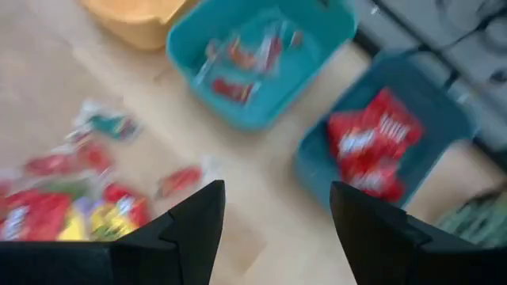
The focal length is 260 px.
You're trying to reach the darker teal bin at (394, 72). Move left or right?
Right.
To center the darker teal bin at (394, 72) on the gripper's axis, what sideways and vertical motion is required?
Right by 16.8 centimeters and up by 2.8 centimeters.
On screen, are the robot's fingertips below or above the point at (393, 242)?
Above.
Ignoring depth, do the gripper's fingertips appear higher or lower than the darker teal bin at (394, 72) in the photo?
Lower.
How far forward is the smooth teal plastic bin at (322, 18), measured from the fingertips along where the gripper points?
About 27.8 centimeters.
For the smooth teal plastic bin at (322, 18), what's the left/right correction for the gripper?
Right by 8.0 centimeters.
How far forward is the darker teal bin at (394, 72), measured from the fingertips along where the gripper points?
About 24.0 centimeters.
